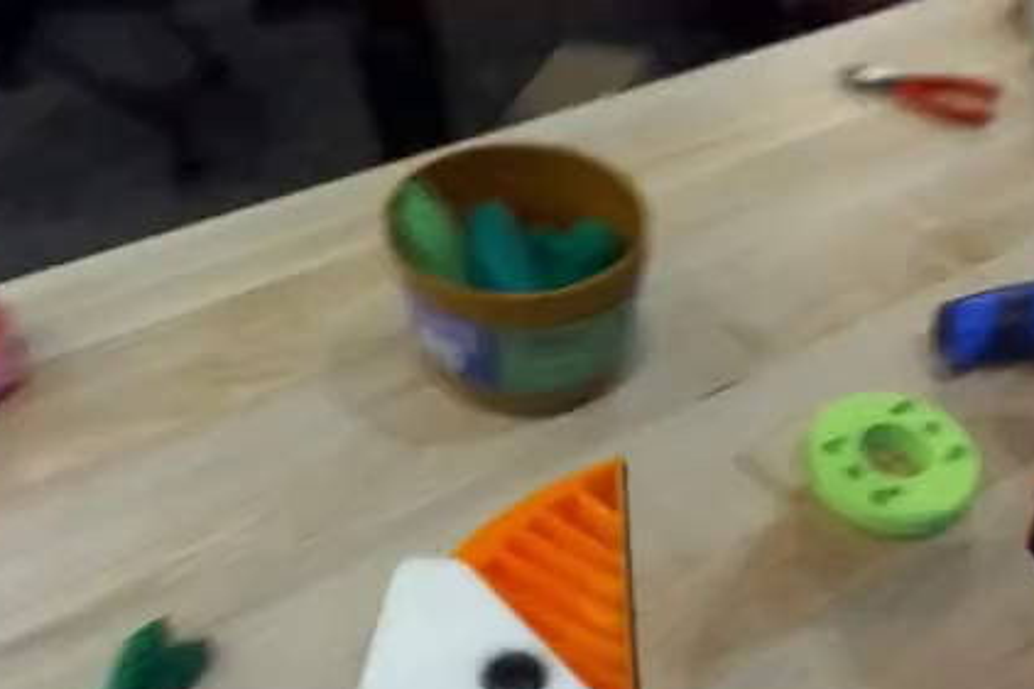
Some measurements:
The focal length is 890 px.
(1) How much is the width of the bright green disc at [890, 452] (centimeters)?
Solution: Around 8.6 cm.
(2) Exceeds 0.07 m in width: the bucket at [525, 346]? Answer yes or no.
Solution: Yes.
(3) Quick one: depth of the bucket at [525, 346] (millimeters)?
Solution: Around 454 mm.
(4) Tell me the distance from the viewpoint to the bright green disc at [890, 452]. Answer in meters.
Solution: Around 0.492 m.
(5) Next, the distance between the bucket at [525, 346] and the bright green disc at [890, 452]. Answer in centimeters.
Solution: Around 20.8 cm.
